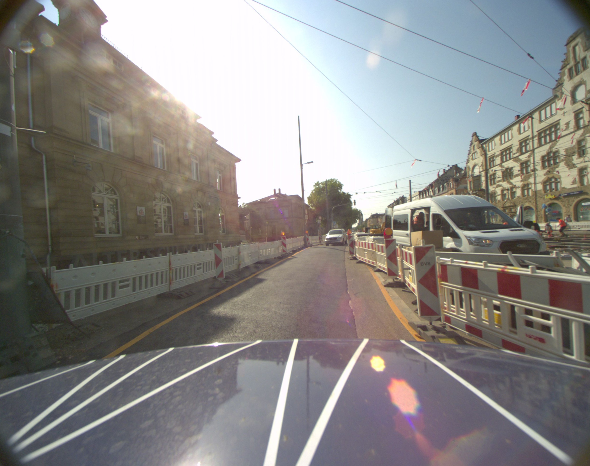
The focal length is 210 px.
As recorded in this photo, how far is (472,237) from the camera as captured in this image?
6.09 m

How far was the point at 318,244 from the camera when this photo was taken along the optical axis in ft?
80.7

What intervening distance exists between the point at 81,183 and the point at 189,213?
6.55m

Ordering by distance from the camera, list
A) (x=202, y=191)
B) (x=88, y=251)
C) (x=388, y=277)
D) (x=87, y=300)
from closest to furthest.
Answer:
(x=87, y=300) < (x=388, y=277) < (x=88, y=251) < (x=202, y=191)

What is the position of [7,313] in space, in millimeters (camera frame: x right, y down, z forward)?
(-3299, 892, 2370)

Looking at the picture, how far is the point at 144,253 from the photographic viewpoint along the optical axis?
1161cm

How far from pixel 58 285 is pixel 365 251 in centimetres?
864

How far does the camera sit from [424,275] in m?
2.97

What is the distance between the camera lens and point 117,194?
11.0 m

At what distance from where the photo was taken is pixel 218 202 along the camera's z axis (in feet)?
58.3

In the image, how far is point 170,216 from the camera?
47.1 feet

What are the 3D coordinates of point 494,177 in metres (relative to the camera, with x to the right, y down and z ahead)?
(39.65, -11.50, 41.35)

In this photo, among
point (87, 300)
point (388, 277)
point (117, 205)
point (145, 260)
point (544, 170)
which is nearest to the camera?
point (87, 300)

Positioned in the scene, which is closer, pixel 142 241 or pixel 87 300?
pixel 87 300

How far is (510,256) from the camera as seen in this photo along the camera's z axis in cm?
545

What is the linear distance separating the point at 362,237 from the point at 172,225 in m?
12.8

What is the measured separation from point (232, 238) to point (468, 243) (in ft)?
65.6

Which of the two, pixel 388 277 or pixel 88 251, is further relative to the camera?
pixel 88 251

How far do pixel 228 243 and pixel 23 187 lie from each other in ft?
45.8

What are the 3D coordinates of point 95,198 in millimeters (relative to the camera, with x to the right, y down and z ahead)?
(-9743, -1785, 10069)

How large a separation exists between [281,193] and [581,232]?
49.8 m

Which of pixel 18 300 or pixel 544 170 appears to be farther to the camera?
pixel 544 170

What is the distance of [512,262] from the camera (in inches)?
210
